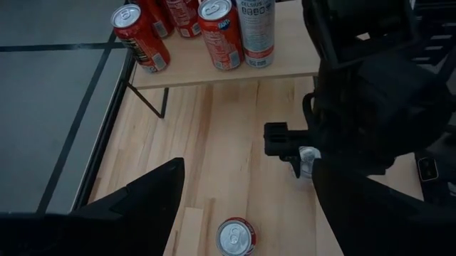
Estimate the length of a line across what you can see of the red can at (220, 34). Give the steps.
Physical size ≈ 6.2 cm
Edge pixels: (203, 37), (239, 31)
Size in the image = sqrt((239 - 203)^2 + (37 - 31)^2) = 36 px
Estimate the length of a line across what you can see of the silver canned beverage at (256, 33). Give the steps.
Physical size ≈ 5.4 cm
Edge pixels: (241, 33), (273, 33)
Size in the image = 273 - 241 = 32 px
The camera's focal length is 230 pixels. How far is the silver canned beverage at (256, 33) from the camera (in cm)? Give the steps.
Depth = focal length * physical size / size in the image = 230 * 5.4 / 32 = 38.8 cm
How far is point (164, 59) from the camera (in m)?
0.466
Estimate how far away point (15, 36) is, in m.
2.264
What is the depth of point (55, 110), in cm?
180.0
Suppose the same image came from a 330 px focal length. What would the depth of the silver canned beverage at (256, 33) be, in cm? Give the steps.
Depth = focal length * physical size / size in the image = 330 * 5.4 / 32 = 55.7 cm
